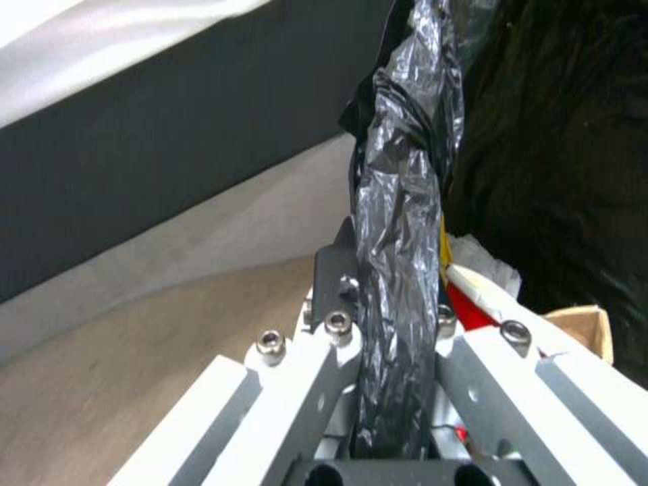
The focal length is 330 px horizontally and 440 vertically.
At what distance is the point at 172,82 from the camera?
240mm

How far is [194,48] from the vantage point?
0.231 m

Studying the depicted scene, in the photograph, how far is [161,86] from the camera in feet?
0.785

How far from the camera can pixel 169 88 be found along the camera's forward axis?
24.1cm

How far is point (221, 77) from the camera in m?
0.253

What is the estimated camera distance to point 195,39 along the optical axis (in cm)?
22.7
